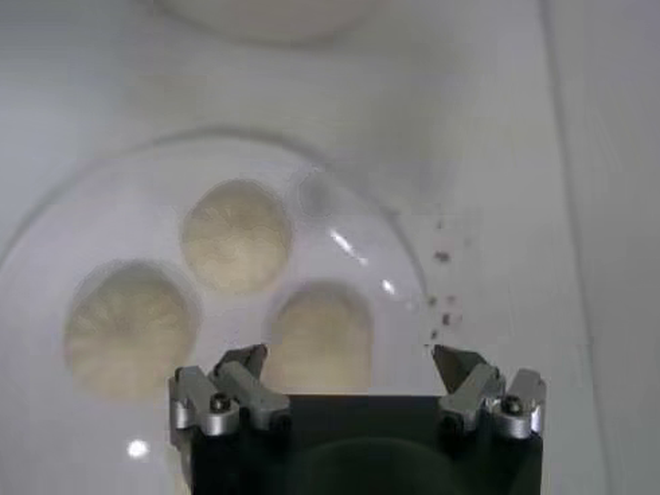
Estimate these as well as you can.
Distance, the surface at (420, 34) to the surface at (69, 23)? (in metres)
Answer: 0.290 metres
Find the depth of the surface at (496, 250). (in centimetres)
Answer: 38.7 centimetres
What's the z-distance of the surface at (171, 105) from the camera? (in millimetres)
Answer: 342 millimetres
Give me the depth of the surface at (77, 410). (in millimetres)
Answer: 295 millimetres
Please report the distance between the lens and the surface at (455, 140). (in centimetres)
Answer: 39.3 centimetres
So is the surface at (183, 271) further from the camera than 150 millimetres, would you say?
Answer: yes
